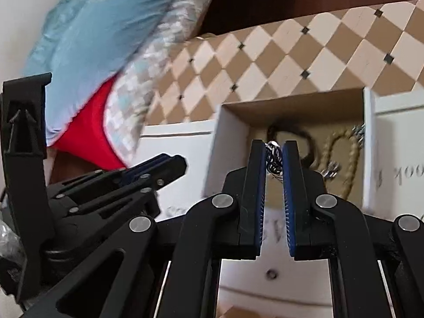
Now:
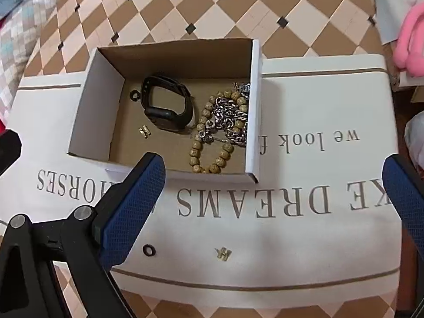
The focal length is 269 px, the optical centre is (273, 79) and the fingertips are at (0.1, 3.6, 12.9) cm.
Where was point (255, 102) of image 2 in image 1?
[370, 140]
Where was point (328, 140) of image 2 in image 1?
out of view
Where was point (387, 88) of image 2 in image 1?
out of view
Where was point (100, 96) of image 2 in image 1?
[228, 144]
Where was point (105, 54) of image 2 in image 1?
[231, 108]
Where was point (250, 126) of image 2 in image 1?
[366, 163]
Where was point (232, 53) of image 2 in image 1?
[346, 99]
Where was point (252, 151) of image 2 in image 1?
[369, 185]
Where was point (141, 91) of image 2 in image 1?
[267, 137]
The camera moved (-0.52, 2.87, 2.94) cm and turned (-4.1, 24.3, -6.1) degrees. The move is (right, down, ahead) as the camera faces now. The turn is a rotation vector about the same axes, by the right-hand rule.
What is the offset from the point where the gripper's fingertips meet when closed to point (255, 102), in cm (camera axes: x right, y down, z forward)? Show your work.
In image 1: (370, 140)
Lens distortion: too large to triangulate
Depth ≈ 21.1 cm
Right of the camera ≈ -1.3 cm
Down from the camera ≈ 1.7 cm
Offset = (right, down, depth) − fingertips = (-1.3, 1.7, 21.1) − (0.1, 3.6, 12.9) = (-1.4, -1.9, 8.2) cm
Is that point where the fingertips would close? no
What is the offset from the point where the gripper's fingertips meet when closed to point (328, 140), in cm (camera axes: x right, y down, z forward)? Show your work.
In image 1: out of view, so can't triangulate
Depth ≈ 26.6 cm
Right of the camera ≈ 5.7 cm
Down from the camera ≈ 6.2 cm
Offset = (right, down, depth) − fingertips = (5.7, 6.2, 26.6) − (0.1, 3.6, 12.9) = (5.6, 2.6, 13.7) cm
Is that point where the fingertips would close? no
